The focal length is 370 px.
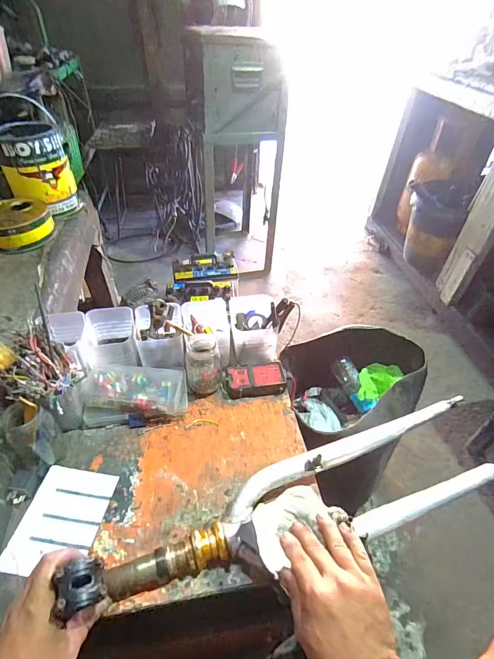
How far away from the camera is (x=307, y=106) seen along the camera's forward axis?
2.13 meters

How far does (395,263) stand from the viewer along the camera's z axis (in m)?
1.91

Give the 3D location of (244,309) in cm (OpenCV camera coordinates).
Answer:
(-0.5, -4.2, 76.2)

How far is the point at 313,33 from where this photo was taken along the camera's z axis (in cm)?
196.5

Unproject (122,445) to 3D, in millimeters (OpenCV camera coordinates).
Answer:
(-203, 189, 598)

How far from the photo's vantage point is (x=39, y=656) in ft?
1.15

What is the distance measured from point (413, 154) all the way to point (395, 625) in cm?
192.8

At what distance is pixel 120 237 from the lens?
6.661ft

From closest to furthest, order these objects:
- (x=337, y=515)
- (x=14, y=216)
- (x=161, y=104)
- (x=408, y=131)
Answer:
1. (x=337, y=515)
2. (x=14, y=216)
3. (x=408, y=131)
4. (x=161, y=104)

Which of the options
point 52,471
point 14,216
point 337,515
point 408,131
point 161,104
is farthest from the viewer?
point 161,104

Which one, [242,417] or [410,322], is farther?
[410,322]

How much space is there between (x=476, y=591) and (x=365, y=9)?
8.420 ft

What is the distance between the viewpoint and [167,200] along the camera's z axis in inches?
72.67

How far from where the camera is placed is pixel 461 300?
1.50 metres

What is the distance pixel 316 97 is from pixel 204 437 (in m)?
2.16

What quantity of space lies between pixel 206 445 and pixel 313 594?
0.27 meters

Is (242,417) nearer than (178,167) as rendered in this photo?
Yes

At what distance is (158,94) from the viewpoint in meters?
2.07

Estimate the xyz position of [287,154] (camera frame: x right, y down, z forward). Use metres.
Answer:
(0.243, -1.058, 2.223)

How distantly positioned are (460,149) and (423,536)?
5.336ft

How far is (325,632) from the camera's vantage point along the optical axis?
1.189 feet

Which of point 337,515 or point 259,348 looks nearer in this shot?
point 337,515

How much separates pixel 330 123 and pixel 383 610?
233.4 centimetres
